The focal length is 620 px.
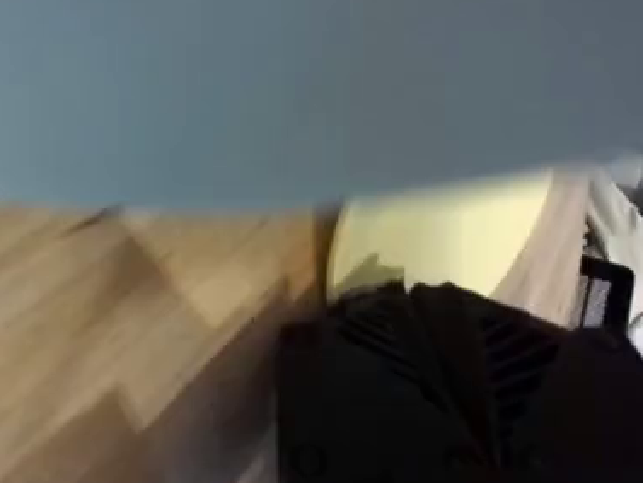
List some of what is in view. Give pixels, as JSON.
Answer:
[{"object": "light blue plate", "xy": [232, 53]}]

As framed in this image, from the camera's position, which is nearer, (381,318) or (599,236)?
(381,318)

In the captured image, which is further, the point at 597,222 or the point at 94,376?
the point at 597,222

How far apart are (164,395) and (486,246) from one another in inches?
5.68

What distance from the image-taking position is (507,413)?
0.14 meters

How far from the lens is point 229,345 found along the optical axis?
14.1 centimetres

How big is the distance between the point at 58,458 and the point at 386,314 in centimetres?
9.6

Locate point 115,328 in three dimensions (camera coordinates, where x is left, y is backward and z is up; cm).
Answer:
(3.7, -10.7, -1.5)

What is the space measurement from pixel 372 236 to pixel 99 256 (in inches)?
3.78

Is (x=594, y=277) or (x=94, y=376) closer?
(x=94, y=376)

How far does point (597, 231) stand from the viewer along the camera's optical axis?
5.358 ft

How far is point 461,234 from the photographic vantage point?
21.6 centimetres

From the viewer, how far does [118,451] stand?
0.11 meters

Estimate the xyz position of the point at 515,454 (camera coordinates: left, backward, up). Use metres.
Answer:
(-0.039, -0.129, -0.043)

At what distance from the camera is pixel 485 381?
15.1 cm

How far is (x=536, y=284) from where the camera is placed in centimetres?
54.6

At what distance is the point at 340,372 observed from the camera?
146mm

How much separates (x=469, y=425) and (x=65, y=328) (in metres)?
0.09
